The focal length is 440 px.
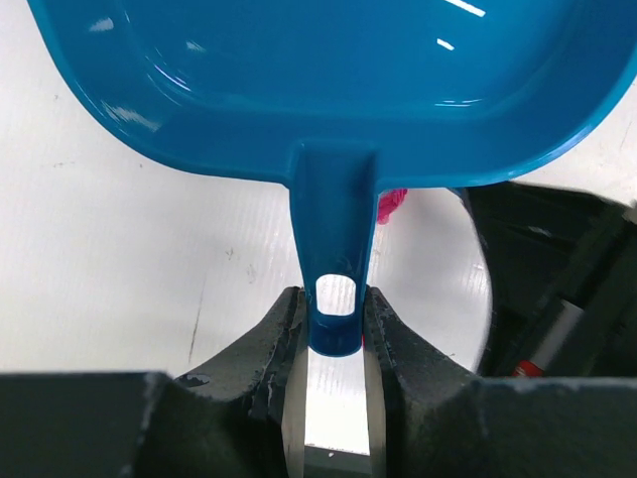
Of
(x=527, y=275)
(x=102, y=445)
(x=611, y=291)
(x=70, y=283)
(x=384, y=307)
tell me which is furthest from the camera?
(x=70, y=283)

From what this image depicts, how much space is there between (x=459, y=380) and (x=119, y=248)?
28.5 centimetres

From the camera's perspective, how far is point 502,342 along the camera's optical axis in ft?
0.593

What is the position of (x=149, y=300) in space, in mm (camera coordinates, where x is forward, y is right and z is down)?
(307, -114, 42)

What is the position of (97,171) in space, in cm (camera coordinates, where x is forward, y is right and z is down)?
(30.7, -14.9, -4.5)

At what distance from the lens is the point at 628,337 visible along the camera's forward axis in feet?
0.508

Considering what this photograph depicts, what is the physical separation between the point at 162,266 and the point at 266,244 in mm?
73

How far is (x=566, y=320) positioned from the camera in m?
0.163

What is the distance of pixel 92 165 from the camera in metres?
0.307

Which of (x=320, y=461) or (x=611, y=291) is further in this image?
(x=320, y=461)

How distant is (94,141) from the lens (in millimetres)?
307

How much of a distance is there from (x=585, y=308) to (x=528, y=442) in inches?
6.38

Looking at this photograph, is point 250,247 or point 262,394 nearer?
point 262,394

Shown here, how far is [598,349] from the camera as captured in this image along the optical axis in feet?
0.509

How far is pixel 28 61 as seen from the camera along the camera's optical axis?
12.03 inches

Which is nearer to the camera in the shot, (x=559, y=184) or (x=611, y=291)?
(x=611, y=291)

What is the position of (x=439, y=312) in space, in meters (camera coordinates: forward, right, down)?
(0.317, 0.091, 0.055)

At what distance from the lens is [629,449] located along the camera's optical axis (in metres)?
0.028

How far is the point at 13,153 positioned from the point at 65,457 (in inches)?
13.31

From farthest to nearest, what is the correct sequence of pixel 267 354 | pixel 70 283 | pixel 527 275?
pixel 70 283, pixel 527 275, pixel 267 354

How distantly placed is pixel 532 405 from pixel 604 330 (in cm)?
15.8

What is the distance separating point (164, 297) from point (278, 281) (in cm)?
7.9

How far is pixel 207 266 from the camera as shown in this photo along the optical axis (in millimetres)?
310
